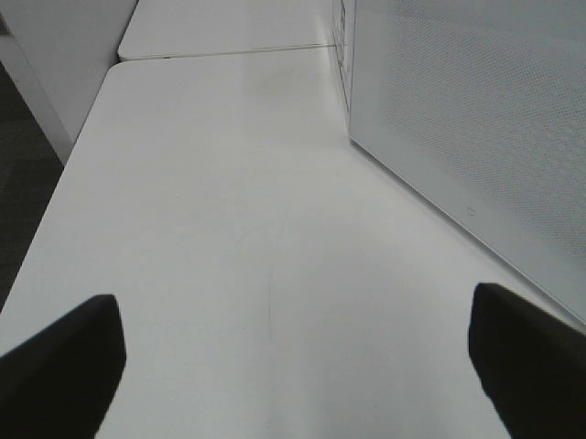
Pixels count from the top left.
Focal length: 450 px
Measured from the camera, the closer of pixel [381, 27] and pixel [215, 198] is pixel [381, 27].
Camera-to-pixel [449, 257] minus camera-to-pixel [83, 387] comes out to 13 inches.
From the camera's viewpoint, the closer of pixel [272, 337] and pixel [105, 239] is pixel [272, 337].
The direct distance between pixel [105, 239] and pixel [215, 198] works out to 5 inches.
